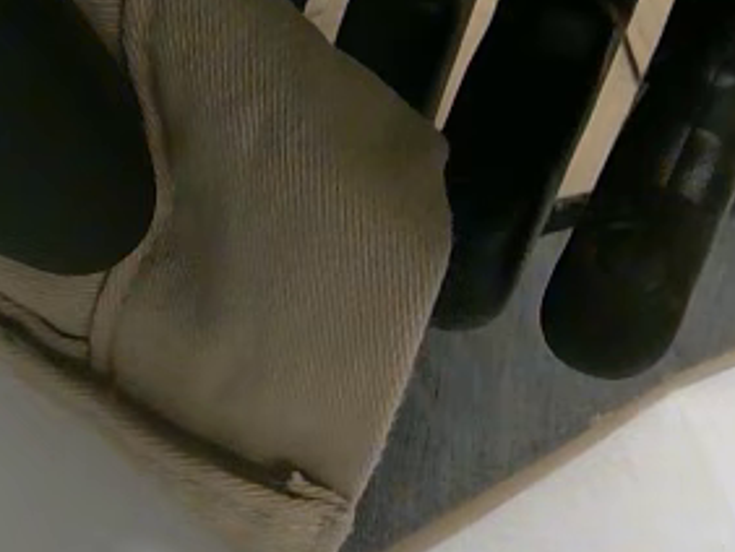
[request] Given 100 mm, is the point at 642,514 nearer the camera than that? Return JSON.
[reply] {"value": false}
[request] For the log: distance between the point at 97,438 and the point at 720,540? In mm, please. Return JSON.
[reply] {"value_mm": 146}
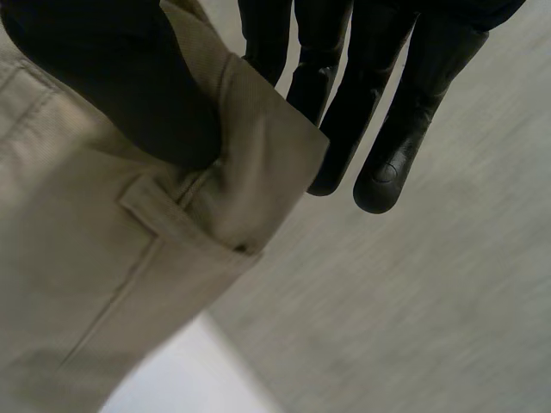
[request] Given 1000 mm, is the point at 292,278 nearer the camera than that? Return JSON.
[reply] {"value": true}
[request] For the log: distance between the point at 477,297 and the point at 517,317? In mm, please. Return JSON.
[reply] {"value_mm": 69}
